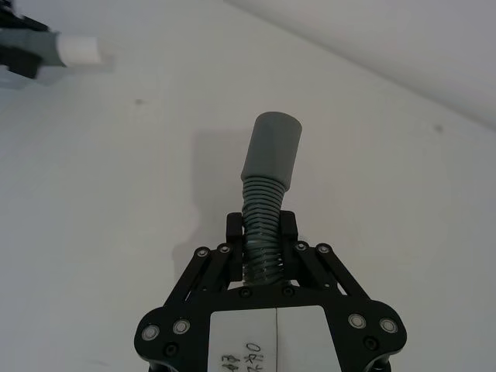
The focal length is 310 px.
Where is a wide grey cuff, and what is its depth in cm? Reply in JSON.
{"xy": [273, 151], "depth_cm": 16.9}
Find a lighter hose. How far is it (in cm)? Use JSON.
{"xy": [263, 251], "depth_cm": 15.6}
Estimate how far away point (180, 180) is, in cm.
23.3
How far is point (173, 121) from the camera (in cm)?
25.2
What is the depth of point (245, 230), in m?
0.163
